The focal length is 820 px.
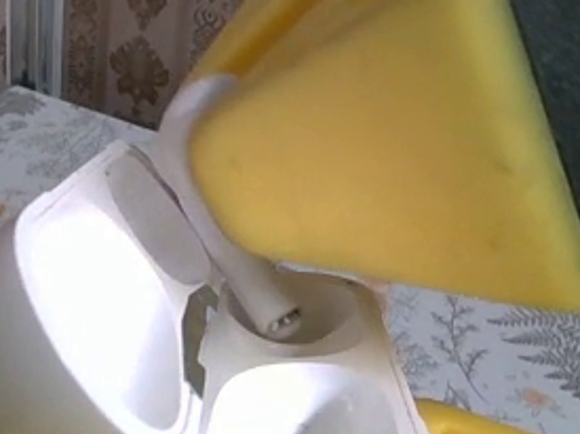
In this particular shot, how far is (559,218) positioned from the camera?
0.228ft

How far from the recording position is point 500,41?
0.064 metres

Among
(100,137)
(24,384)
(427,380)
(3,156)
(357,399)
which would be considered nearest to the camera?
(24,384)

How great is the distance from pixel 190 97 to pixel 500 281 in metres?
0.044

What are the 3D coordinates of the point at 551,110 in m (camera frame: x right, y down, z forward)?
(0.021, -0.009, 0.066)

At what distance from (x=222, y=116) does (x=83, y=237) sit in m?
0.020

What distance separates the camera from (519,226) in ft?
0.230

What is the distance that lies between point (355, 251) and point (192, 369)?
0.77 inches

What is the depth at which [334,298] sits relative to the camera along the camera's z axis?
9.0 centimetres

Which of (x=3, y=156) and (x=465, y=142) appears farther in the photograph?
(x=3, y=156)

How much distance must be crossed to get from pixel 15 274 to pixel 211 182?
0.110 ft

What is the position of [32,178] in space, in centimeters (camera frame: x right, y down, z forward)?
(-20.6, -3.2, 65.3)

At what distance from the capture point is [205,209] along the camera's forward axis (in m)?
0.088

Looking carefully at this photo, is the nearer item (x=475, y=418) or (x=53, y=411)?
(x=53, y=411)

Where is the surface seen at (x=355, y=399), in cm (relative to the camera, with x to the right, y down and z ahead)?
(0.6, 1.6, 7.4)

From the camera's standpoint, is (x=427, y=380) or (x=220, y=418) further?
(x=427, y=380)

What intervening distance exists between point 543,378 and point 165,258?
0.508 m

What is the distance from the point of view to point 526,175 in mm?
68

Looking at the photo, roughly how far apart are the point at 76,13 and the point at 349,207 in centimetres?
79.0

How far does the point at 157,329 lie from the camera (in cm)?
7.1

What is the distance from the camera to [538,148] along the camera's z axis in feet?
0.220

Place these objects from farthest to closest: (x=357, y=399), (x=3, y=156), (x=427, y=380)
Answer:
(x=3, y=156) > (x=427, y=380) > (x=357, y=399)

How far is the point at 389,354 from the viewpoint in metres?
0.080
